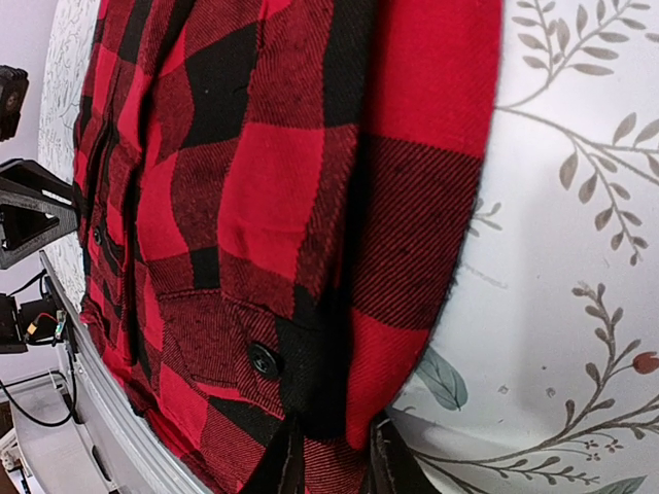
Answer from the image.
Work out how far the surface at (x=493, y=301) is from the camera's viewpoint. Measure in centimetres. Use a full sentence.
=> The surface at (x=493, y=301) appears at a camera distance of 7.0 centimetres.
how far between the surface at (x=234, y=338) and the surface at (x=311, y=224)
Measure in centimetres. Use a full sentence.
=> The direct distance between the surface at (x=234, y=338) and the surface at (x=311, y=224) works out to 5.0 centimetres.
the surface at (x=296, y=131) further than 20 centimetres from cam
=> No.
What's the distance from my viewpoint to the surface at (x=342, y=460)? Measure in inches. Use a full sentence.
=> Relative to the camera, the surface at (x=342, y=460) sits at a depth of 3.5 inches.
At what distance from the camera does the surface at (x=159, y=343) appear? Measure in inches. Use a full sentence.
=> The distance between the lens and the surface at (x=159, y=343) is 6.2 inches.
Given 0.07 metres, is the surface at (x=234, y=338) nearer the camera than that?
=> No.
